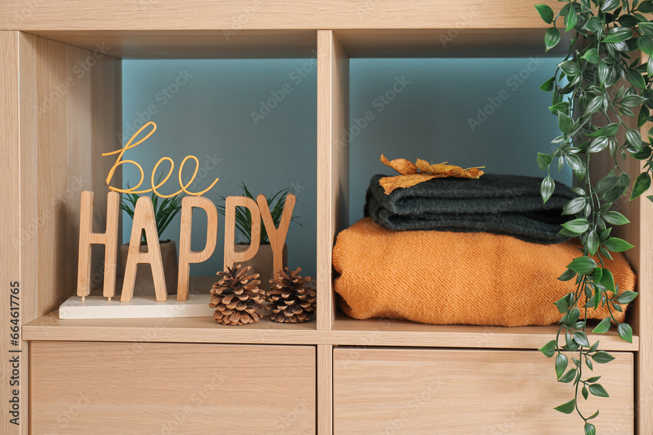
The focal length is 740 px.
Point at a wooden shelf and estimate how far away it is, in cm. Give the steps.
Location: (302, 334)
Endpoints: (23, 329), (635, 338)
Size in the image = √((635 - 23)² + (338 - 329)²) = 612 px
True size ≈ 66.1 cm
Distance = focal length × true size / size in the image = 740 × 66.1 / 612 = 79.9 cm
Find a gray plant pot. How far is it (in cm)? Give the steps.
Location: (147, 269)
Endpoints: (119, 277), (177, 262)
Size in the image = √((177 - 119)² + (277 - 262)²) = 60 px
True size ≈ 7.8 cm
Distance = focal length × true size / size in the image = 740 × 7.8 / 60 = 96.2 cm
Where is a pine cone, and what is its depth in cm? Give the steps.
Location: (236, 297)
Endpoints: (234, 324), (239, 264)
Size in the image = √((239 - 234)² + (324 - 264)²) = 60 px
True size ≈ 6.7 cm
Distance = focal length × true size / size in the image = 740 × 6.7 / 60 = 82.6 cm
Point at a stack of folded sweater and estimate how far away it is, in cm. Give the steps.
Location: (461, 255)
Endpoints: (333, 255), (620, 255)
Size in the image = 620 - 333 = 287 px
True size ≈ 31.5 cm
Distance = focal length × true size / size in the image = 740 × 31.5 / 287 = 81.2 cm
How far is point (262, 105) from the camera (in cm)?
111.1
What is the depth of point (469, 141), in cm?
108.6
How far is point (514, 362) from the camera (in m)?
0.782
